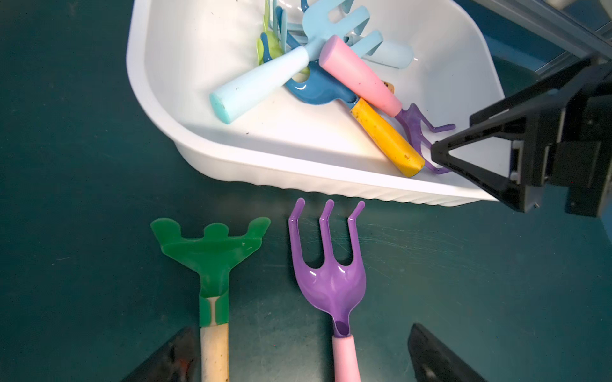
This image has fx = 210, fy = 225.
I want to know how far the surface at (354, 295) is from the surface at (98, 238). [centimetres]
around 19.4 centimetres

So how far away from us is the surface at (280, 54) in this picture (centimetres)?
around 20.0 centimetres

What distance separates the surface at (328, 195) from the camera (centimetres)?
around 20.9 centimetres

